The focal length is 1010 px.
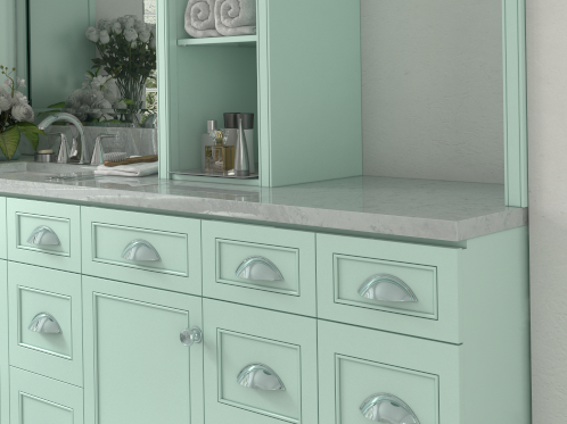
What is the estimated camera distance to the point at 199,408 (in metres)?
2.85

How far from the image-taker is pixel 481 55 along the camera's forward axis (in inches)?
116

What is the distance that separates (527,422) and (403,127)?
1.02 m

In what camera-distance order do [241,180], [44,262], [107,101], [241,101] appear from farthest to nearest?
[107,101], [241,101], [44,262], [241,180]

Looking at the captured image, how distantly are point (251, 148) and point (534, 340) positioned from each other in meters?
1.13

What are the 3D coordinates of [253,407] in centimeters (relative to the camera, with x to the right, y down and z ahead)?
(-8, 50, 271)

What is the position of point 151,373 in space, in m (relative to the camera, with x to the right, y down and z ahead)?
(-0.38, 0.46, 2.98)

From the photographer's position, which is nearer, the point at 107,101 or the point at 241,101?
the point at 241,101

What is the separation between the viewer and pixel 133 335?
119 inches

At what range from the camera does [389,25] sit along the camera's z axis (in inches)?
124

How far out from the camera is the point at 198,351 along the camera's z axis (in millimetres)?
2827

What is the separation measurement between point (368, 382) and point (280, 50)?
103 cm

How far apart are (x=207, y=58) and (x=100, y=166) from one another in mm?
537

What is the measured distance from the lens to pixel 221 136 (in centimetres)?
759

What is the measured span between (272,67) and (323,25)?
0.27 m

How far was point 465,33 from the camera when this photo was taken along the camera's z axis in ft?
9.76

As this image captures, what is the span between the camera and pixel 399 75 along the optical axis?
3151 millimetres

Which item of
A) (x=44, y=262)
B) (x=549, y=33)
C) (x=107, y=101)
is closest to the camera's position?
(x=549, y=33)

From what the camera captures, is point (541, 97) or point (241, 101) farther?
point (241, 101)

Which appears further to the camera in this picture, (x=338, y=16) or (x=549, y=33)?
(x=338, y=16)

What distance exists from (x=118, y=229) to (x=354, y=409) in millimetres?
943

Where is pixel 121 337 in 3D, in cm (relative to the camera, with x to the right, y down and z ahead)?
(-48, 37, 306)

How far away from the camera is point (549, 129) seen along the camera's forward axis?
2378mm
